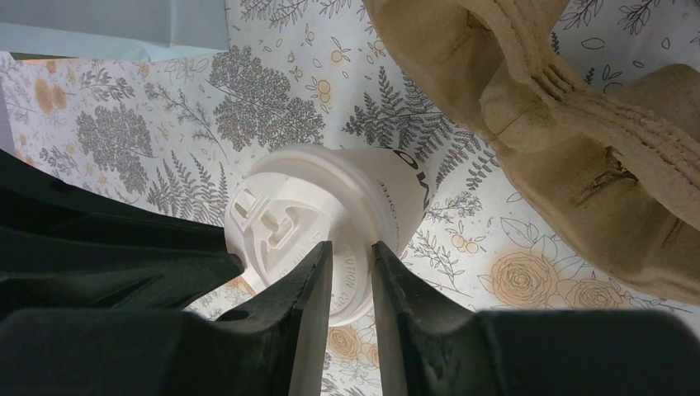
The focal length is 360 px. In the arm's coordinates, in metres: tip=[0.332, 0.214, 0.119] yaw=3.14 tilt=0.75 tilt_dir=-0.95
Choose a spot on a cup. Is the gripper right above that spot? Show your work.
Cup: pixel (346, 195)
Going straight down, the gripper lands at: (354, 243)
Error right in the image: about -0.004 m
Error up in the image: about 0.020 m
Image right, in the arm's axes = (cos(yaw), sin(yaw)) = (cos(3.14), sin(3.14)) = (-1.000, 0.002)
Image up, in the arm's axes = (-sin(yaw), cos(yaw)) = (-0.002, -1.000)
Move = error right * image right + error up * image up = -0.004 * (-1.000, 0.002) + 0.020 * (-0.002, -1.000) = (0.004, -0.020) m
Goal = tip + move = (0.332, 0.214) + (0.004, -0.020) = (0.336, 0.194) m
Distance to move = sqrt(0.004^2 + (-0.020)^2) = 0.02040 m
Lined up (within 0.02 m)? 0.02040 >= 0.02, so no
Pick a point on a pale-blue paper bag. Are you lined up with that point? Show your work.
Pale-blue paper bag: pixel (152, 30)
Going straight down, the gripper lands at: (354, 243)
Error right in the image: about -0.184 m
Error up in the image: about 0.105 m
Image right, in the arm's axes = (cos(yaw), sin(yaw)) = (cos(3.14), sin(3.14)) = (-1.000, 0.002)
Image up, in the arm's axes = (-sin(yaw), cos(yaw)) = (-0.002, -1.000)
Move = error right * image right + error up * image up = -0.184 * (-1.000, 0.002) + 0.105 * (-0.002, -1.000) = (0.184, -0.105) m
Goal = tip + move = (0.332, 0.214) + (0.184, -0.105) = (0.516, 0.109) m
Distance to move = sqrt(0.184^2 + (-0.105)^2) = 0.212 m
Lined up (within 0.02 m)? 0.212 >= 0.02, so no
